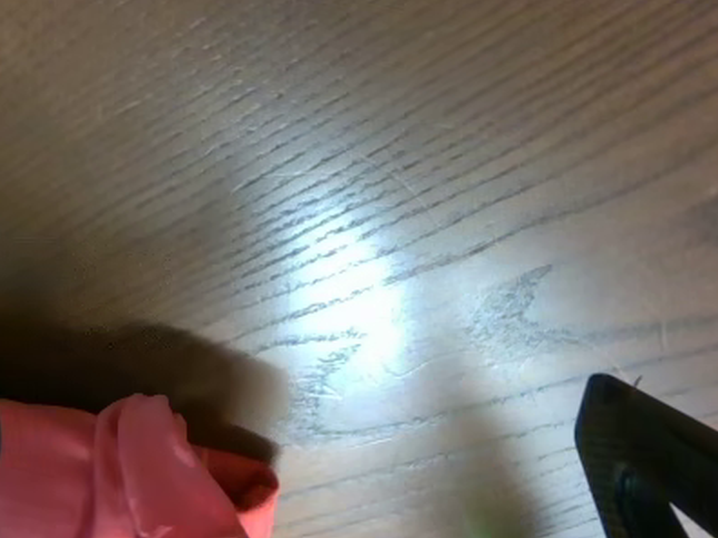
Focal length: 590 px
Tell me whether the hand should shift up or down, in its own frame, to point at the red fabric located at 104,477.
It's down in the gripper's frame.
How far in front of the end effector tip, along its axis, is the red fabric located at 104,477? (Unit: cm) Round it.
8 centimetres ahead.
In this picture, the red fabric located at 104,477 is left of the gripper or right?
Going by the photo, left.
